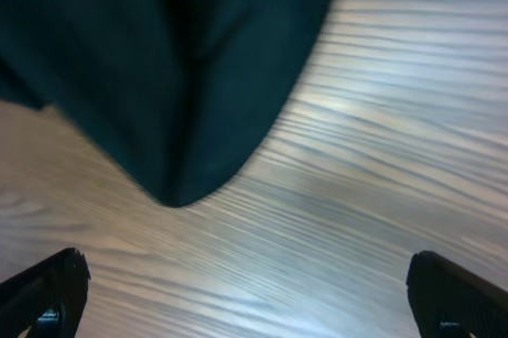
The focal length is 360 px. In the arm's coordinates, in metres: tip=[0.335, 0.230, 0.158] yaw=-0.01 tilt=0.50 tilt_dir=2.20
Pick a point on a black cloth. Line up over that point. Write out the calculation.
Black cloth: pixel (163, 47)
Going straight down, the gripper lands at: (321, 179)
Error right in the picture ≈ -0.110 m
Error up in the picture ≈ 0.094 m
Picture right, in the arm's axes = (cos(yaw), sin(yaw)) = (cos(-0.01), sin(-0.01)) = (1.000, -0.010)
Picture up, in the arm's axes = (-sin(yaw), cos(yaw)) = (0.010, 1.000)
Move = error right · picture right + error up · picture up = -0.110 · (1.000, -0.010) + 0.094 · (0.010, 1.000) = (-0.109, 0.095) m
Target = tip + move = (0.335, 0.230) + (-0.109, 0.095) = (0.226, 0.325) m
Distance to move = √((-0.109)² + 0.095²) = 0.145 m
Already lined up (within 0.02 m)? 0.145 ≥ 0.02, so no
